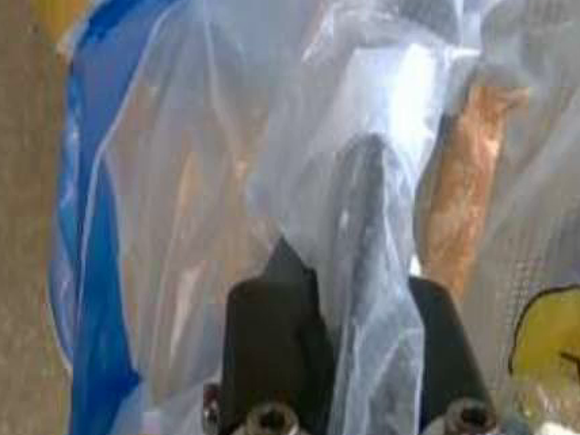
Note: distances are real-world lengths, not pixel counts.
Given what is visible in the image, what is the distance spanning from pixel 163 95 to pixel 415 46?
5.7 centimetres

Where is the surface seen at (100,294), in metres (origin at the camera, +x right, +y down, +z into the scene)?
(-0.046, 0.014, 0.157)

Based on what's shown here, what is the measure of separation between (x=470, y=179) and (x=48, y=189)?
1.560 feet

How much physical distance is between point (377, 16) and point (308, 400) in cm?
5.5

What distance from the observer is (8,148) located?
57.9cm

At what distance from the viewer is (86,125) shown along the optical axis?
0.164 m

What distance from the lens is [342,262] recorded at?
0.371ft

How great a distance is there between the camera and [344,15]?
12.3cm

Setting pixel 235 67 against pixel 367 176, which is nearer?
pixel 367 176

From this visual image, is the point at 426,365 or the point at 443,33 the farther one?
the point at 443,33

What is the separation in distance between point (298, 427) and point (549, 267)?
0.476ft

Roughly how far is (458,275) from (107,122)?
98 millimetres

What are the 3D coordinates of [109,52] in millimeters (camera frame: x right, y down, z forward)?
(-45, -31, 164)

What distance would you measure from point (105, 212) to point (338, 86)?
66mm

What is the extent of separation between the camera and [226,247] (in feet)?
0.453

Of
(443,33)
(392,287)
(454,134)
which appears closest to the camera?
(392,287)

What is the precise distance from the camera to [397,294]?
106 mm

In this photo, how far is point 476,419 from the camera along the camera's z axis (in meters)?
0.098

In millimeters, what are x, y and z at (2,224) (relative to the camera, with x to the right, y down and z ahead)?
(-244, 4, 546)

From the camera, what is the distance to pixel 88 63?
0.552 feet

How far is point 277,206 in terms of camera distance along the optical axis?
12.7 cm

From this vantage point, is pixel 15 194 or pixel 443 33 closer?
pixel 443 33

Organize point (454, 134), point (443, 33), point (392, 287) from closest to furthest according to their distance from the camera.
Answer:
point (392, 287) → point (443, 33) → point (454, 134)
